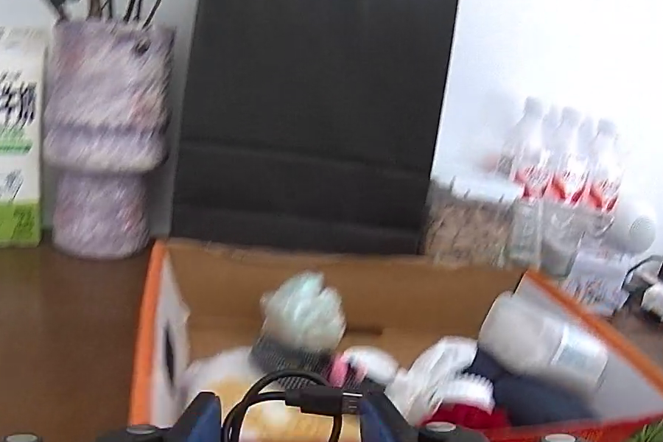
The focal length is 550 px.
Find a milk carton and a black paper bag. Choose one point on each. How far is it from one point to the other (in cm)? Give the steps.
Milk carton: pixel (12, 63), depth ≈ 48.4 cm
Black paper bag: pixel (319, 66), depth ≈ 50.8 cm
Gap across the image ≈ 31.4 cm
Depth gap = 50.8 - 48.4 = 2.4 cm
Total distance = sqrt(gap across the image^2 + depth gap^2) = sqrt(31.4^2 + 2.4^2) = 31.5 cm
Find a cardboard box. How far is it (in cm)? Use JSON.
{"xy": [200, 303], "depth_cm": 43.9}
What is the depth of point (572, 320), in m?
0.41
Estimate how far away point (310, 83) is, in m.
0.51
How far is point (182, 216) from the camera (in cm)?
54.4
